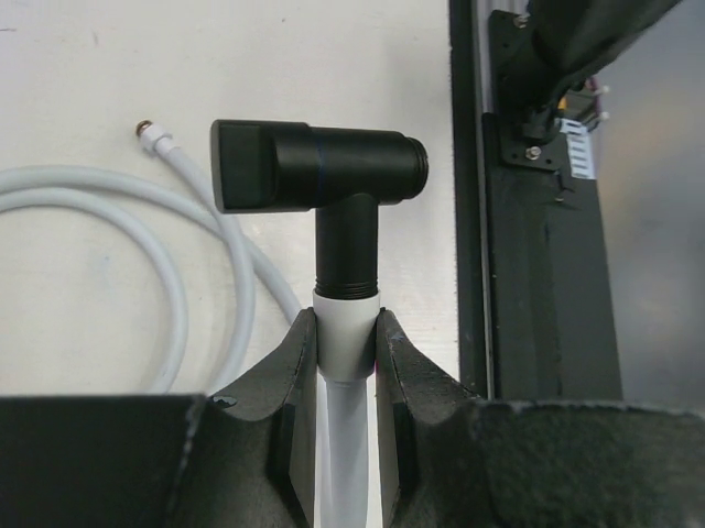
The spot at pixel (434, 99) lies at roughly 17.9 inches from the camera.
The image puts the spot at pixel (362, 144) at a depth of 5.1 inches.
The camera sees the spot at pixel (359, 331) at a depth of 5.4 inches.
